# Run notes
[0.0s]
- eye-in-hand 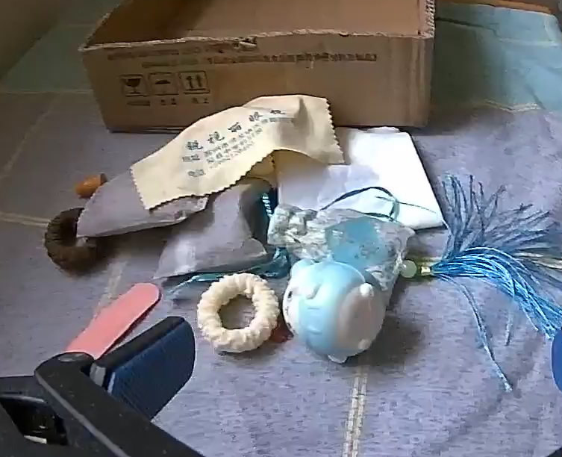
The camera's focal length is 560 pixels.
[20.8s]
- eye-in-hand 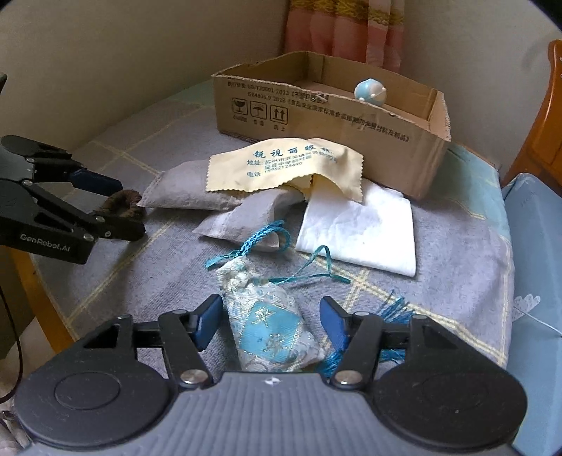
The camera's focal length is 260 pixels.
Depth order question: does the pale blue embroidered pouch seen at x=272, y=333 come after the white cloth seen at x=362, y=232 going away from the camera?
No.

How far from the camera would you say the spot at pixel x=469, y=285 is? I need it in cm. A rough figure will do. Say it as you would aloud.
Eighteen centimetres.

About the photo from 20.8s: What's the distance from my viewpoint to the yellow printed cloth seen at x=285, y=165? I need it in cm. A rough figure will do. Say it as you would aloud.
Twenty-one centimetres.

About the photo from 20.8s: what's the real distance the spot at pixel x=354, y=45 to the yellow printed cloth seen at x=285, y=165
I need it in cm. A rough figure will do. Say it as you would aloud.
Sixty-three centimetres.

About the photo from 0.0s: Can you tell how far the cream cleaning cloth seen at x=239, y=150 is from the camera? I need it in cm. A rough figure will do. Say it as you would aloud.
Thirty-four centimetres.

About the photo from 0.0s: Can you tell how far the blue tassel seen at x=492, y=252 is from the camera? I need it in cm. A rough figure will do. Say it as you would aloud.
Thirty centimetres.

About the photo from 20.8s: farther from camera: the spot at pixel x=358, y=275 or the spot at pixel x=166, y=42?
The spot at pixel x=166, y=42.

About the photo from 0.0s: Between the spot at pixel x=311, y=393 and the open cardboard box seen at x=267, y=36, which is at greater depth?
The open cardboard box seen at x=267, y=36.

